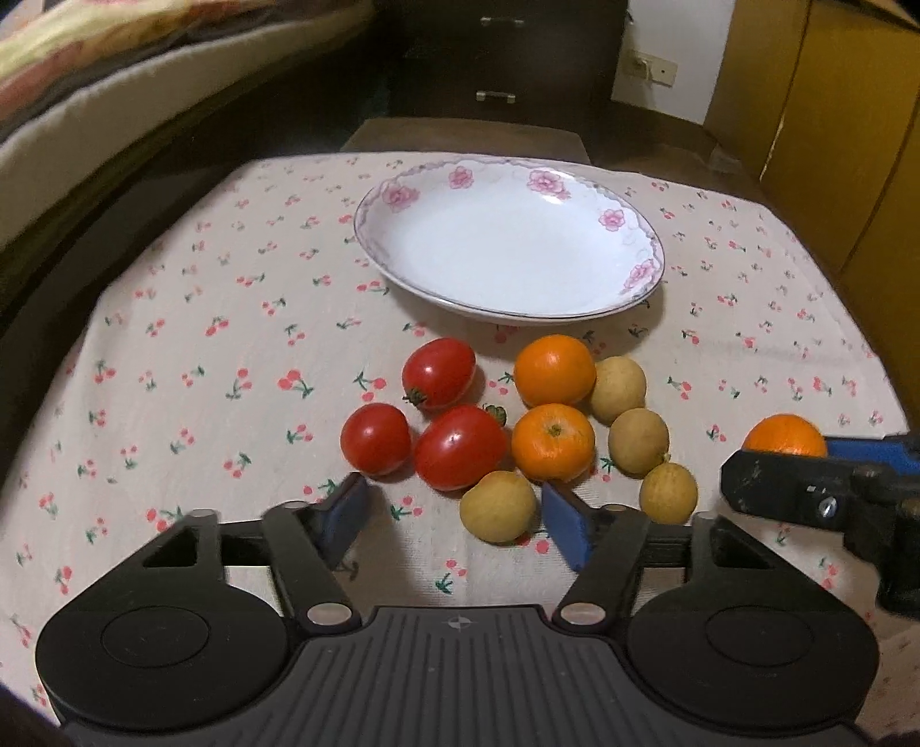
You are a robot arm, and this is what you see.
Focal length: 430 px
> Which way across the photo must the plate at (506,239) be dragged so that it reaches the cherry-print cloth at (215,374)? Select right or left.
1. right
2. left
2. left
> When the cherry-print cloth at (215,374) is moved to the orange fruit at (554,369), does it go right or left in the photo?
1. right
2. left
1. right
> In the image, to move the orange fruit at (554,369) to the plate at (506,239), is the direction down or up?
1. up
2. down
1. up
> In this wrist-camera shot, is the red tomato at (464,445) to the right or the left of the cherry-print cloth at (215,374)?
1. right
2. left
1. right
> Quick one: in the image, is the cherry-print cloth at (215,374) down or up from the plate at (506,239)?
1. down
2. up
1. down
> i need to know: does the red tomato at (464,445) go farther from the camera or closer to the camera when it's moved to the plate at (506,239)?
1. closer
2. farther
2. farther
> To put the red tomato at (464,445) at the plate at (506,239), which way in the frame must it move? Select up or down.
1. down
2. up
2. up
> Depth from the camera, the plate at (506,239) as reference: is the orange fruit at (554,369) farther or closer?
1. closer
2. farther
1. closer
